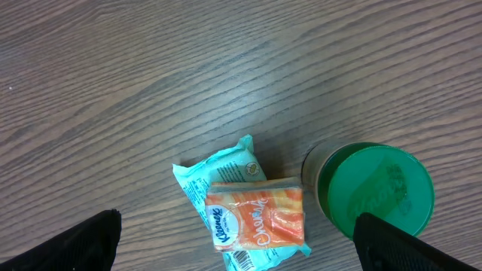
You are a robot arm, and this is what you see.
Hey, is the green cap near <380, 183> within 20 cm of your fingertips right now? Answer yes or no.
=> yes
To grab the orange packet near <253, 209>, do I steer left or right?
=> right
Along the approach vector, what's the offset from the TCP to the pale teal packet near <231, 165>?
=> 10.6 cm
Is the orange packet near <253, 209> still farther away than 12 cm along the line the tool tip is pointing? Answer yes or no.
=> no
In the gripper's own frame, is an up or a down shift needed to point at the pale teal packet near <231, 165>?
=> down
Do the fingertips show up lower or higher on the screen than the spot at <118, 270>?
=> higher
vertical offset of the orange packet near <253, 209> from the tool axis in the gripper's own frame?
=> down: 5.9 cm
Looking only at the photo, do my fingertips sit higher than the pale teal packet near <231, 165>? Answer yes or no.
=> no
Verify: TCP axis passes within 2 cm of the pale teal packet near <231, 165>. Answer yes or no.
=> no
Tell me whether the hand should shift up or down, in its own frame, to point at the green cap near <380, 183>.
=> down
